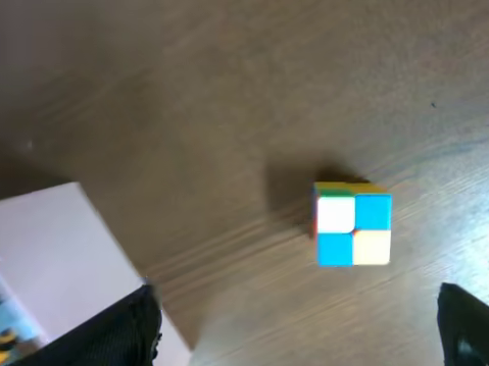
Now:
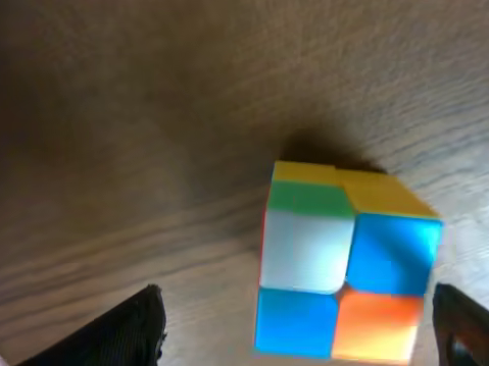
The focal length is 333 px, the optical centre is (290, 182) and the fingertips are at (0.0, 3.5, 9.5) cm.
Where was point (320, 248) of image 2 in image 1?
[342, 212]
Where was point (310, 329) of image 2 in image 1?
[343, 251]
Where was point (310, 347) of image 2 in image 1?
[344, 260]
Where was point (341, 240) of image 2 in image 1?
[350, 207]
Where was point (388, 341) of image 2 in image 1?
[377, 252]
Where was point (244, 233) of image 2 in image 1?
[300, 224]
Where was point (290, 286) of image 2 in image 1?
[332, 231]
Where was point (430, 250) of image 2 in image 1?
[388, 208]
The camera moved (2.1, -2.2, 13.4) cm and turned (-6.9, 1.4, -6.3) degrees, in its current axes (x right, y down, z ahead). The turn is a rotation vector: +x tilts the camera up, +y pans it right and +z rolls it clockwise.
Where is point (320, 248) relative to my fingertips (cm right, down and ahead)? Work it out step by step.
Match in image 1: (342, 212)
Lens distortion: small
Corrected for the turn = (342, 212) rotated by (6.9, -1.4, 6.3) degrees = (332, 177)
Parallax in y = 177 - 248 = -71 px
Pixels from centre = 177 - 182 = -5 px
Depth = (focal length * move down - pixels from centre * move ahead) / parallax = (333 * (-2.2) - (-5) * 13.4) / (-71) = (-732.6 - (-67)) / (-71) = -665.6 / (-71) = 9.4 cm
Right of the camera = (x - centre x) * depth / focal length = (320 - 290) * 9.4 / 333 = 0.8 cm
Down from the camera = (y - centre y) * depth / focal length = (248 - 182) * 9.4 / 333 = 1.9 cm
Offset = (right, down, depth) - fingertips = (0.8, 1.9, 9.4) - (0.0, 3.5, 9.5) = (0.8, -1.6, -0.1) cm
Between the fingers? maybe
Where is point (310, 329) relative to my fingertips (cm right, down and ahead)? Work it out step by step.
Match in image 1: (343, 251)
Lens distortion: small
Corrected for the turn = (343, 251) rotated by (6.9, -1.4, 6.3) degrees = (328, 215)
Parallax in y = 215 - 329 = -114 px
Pixels from centre = 215 - 182 = 33 px
Depth = (focal length * move down - pixels from centre * move ahead) / parallax = (333 * (-2.2) - 33 * 13.4) / (-114) = (-732.6 - 442.2) / (-114) = -1174.8 / (-114) = 10.3 cm
Right of the camera = (x - centre x) * depth / focal length = (310 - 290) * 10.3 / 333 = 0.6 cm
Down from the camera = (y - centre y) * depth / focal length = (329 - 182) * 10.3 / 333 = 4.5 cm
Offset = (right, down, depth) - fingertips = (0.6, 4.5, 10.3) - (0.0, 3.5, 9.5) = (0.6, 1.0, 0.8) cm
Between the fingers? maybe
